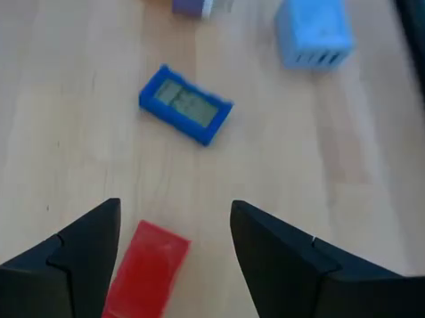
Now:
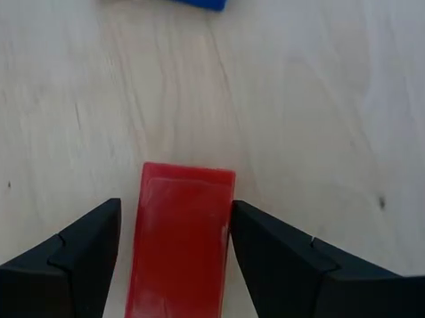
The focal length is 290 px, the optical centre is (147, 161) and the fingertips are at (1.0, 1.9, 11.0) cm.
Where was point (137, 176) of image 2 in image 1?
[133, 227]
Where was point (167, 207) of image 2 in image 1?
[146, 248]
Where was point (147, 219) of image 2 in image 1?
[131, 257]
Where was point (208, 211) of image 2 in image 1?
[169, 260]
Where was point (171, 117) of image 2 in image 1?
[161, 198]
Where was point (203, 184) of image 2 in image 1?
[171, 243]
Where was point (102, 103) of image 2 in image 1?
[122, 177]
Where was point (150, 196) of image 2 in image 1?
[138, 241]
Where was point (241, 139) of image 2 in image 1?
[198, 221]
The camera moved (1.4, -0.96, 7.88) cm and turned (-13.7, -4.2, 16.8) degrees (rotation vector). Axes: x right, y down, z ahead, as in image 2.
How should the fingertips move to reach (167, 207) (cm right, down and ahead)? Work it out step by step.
In image 1: (146, 248)
Lens distortion: small
Corrected for the turn = (146, 248) rotated by (13.7, 4.2, -16.8) degrees = (181, 171)
Shift in y = 171 - 207 = -36 px
Pixels from centre = 171 - 161 = 10 px
Depth = (focal length * move down - pixels from centre * move ahead) / shift = (290 * (-0.96) - 10 * 7.88) / (-36) = (-278.4 - 78.8) / (-36) = -357.2 / (-36) = 9.9 cm
Right of the camera = (x - centre x) * depth / focal length = (167 - 147) * 9.9 / 290 = 0.7 cm
Down from the camera = (y - centre y) * depth / focal length = (207 - 161) * 9.9 / 290 = 1.6 cm
Offset = (right, down, depth) - fingertips = (0.7, 1.6, 9.9) - (1.0, 1.9, 11.0) = (-0.3, -0.3, -1.1) cm
Between the fingers? yes
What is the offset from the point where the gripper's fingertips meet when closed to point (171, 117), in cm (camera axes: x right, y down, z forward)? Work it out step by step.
In image 1: (161, 198)
Lens distortion: small
Corrected for the turn = (161, 198) rotated by (13.7, 4.2, -16.8) degrees = (182, 120)
Shift in x = 182 - 171 = 11 px
Pixels from centre = 182 - 147 = 35 px
Depth = (focal length * move right - pixels from centre * move ahead) / shift = (290 * 1.4 - 35 * 7.88) / 11 = (406 - 275.8) / 11 = 130.2 / 11 = 11.8 cm
Right of the camera = (x - centre x) * depth / focal length = (171 - 147) * 11.8 / 290 = 1.0 cm
Down from the camera = (y - centre y) * depth / focal length = (117 - 161) * 11.8 / 290 = -1.8 cm
Offset = (right, down, depth) - fingertips = (1.0, -1.8, 11.8) - (1.0, 1.9, 11.0) = (0.0, -3.7, 0.8) cm
Between the fingers? no
